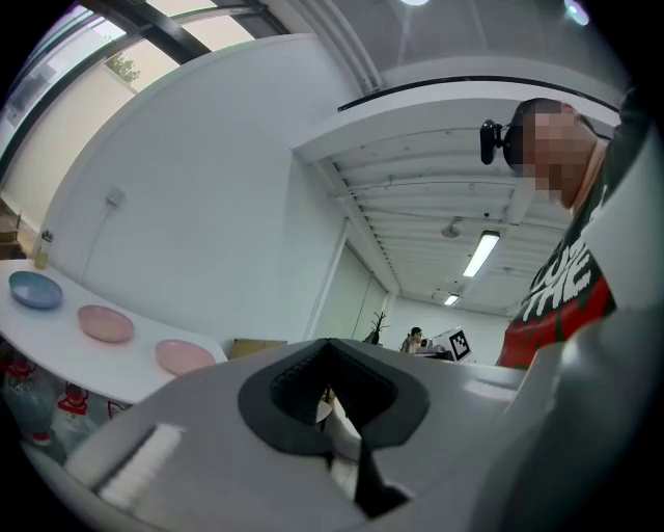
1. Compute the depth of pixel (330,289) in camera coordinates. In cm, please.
approximately 218.3 centimeters
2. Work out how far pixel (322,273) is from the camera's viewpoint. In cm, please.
approximately 179.5 centimeters
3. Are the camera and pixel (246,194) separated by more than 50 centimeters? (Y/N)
Y
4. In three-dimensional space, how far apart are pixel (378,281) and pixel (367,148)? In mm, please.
approximately 3002 millimeters
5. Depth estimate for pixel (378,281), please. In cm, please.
approximately 372.0 centimeters
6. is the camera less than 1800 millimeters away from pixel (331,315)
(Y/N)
N
